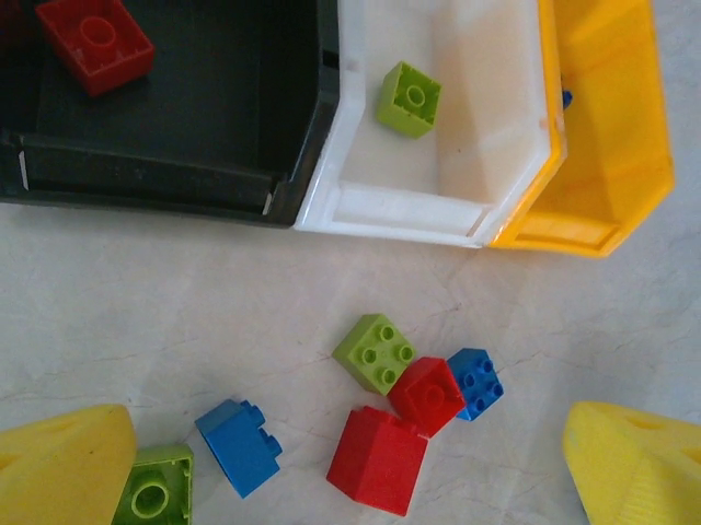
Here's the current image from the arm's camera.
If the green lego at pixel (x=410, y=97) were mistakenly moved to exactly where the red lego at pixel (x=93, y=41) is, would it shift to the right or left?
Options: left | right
left
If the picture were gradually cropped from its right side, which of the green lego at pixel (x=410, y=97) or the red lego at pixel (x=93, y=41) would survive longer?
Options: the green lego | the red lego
the red lego
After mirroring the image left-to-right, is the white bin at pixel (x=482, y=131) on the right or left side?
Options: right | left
left
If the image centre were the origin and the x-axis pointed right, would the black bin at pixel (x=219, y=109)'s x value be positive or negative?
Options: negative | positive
negative
